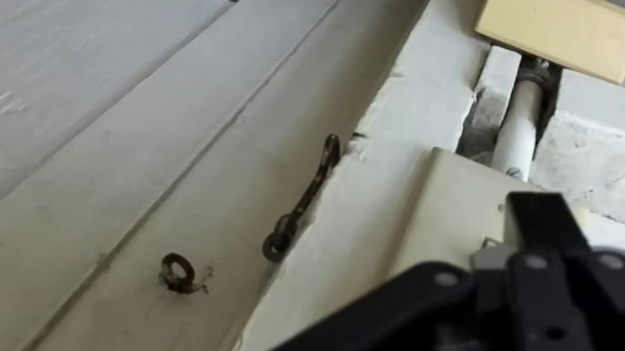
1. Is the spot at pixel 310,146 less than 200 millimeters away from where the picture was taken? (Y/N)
N
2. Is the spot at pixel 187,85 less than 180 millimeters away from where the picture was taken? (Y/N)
N
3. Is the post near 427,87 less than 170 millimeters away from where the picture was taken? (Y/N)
N
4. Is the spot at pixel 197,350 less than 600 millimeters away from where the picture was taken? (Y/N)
Y
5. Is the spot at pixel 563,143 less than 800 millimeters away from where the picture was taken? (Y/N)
Y
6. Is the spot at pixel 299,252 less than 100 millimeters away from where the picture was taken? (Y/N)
N
